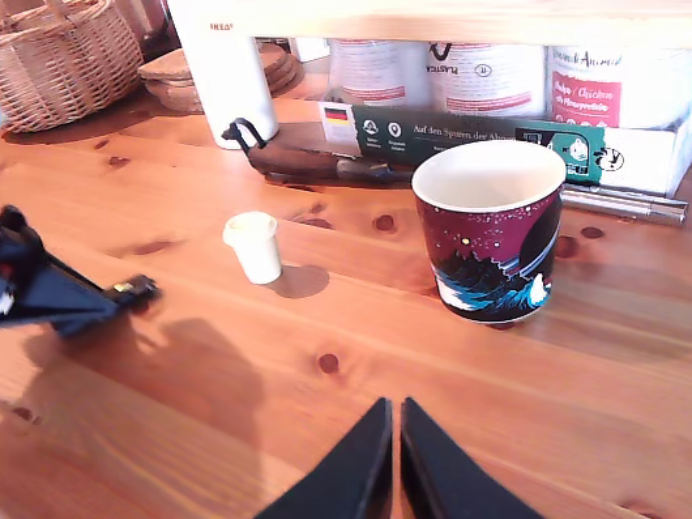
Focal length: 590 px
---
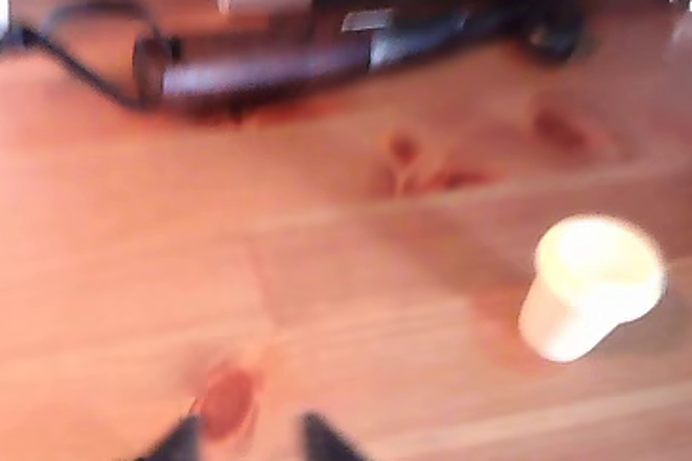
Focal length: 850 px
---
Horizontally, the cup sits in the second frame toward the right.
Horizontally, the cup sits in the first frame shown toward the right.
